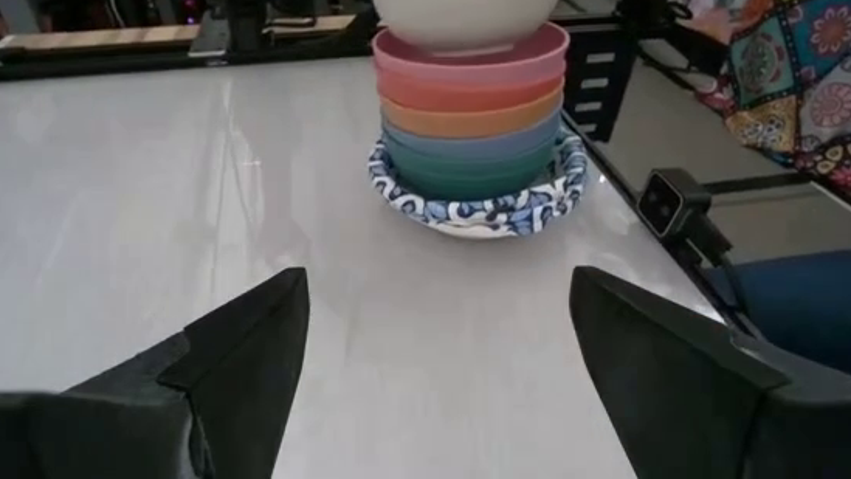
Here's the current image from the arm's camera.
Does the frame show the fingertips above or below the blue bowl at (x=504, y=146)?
below

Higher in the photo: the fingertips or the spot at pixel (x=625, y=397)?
the fingertips

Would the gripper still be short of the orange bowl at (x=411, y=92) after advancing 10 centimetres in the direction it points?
yes

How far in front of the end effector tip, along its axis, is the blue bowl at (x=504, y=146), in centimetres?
approximately 26.8 centimetres

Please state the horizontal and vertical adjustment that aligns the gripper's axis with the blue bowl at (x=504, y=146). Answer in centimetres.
right: 7.0 centimetres / down: 3.0 centimetres

